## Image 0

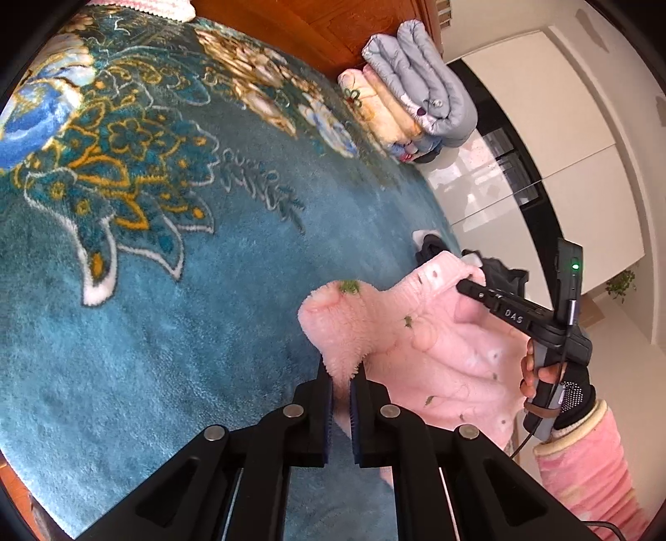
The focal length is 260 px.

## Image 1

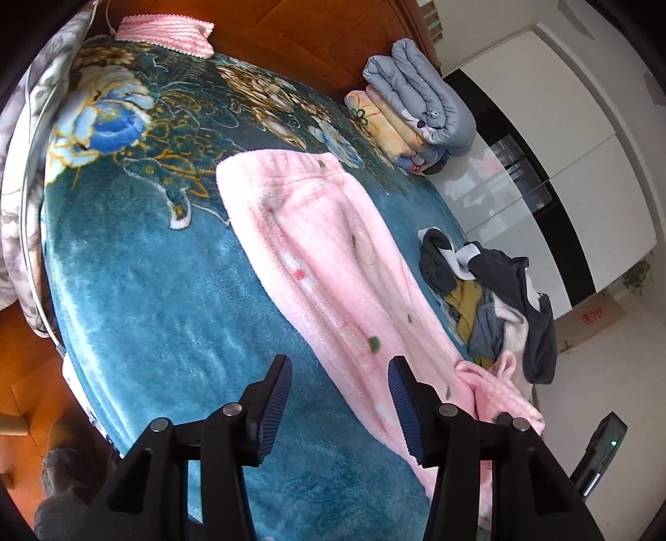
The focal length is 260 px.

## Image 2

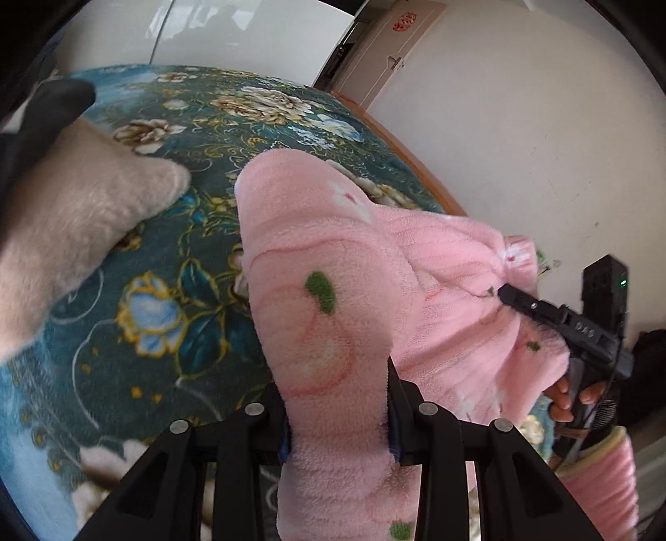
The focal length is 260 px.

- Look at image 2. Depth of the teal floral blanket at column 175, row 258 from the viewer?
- 216 millimetres.
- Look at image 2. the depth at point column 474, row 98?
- 1370 millimetres.
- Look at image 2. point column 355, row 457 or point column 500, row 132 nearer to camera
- Point column 355, row 457.
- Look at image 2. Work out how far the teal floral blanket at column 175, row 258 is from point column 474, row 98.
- 2286 millimetres.
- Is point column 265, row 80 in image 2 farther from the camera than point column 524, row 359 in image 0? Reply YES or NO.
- YES.
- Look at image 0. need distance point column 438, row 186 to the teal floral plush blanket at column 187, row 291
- 1887 millimetres.
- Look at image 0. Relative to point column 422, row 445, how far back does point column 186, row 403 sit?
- 26 millimetres.
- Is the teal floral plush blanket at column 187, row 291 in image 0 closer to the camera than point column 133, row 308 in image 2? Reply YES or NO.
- YES.
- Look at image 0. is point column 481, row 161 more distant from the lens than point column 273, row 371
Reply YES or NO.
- YES.
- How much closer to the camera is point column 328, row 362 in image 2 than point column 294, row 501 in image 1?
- 28 millimetres.
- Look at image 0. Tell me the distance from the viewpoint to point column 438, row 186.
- 1630 millimetres.
